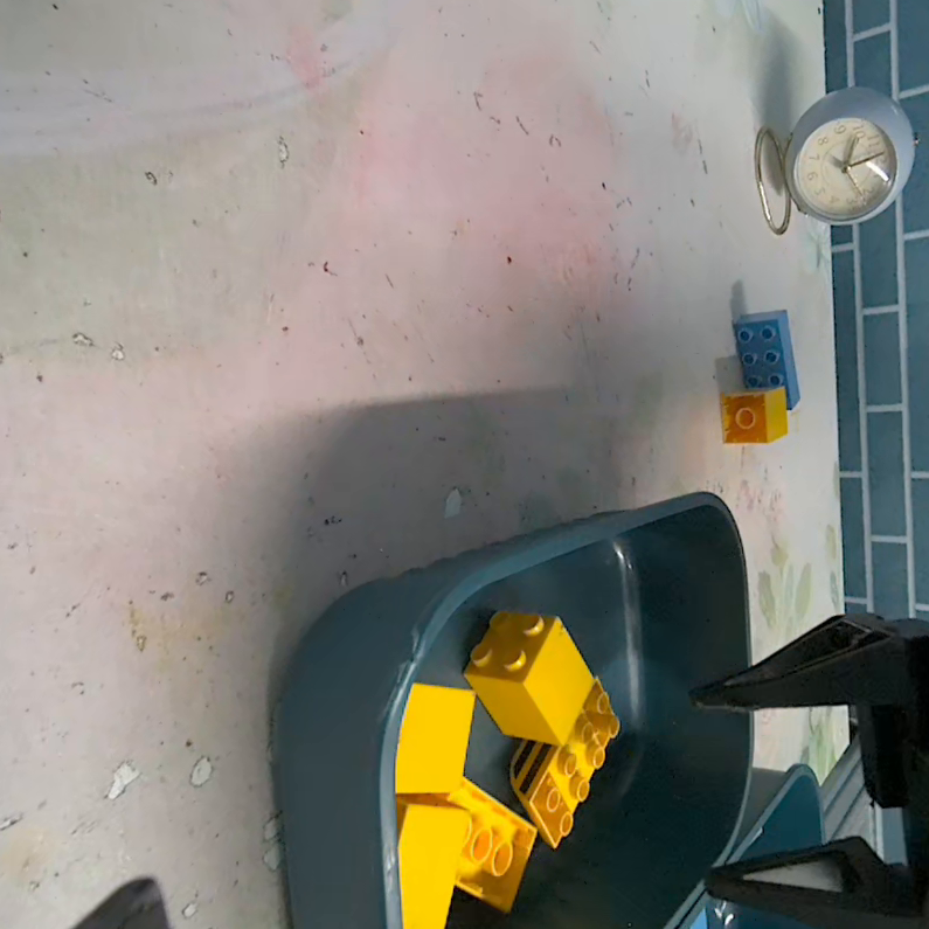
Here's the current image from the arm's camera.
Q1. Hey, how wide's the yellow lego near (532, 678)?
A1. approximately 2.0 in

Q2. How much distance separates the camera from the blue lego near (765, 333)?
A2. approximately 21.6 in

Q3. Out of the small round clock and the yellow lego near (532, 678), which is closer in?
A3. the yellow lego

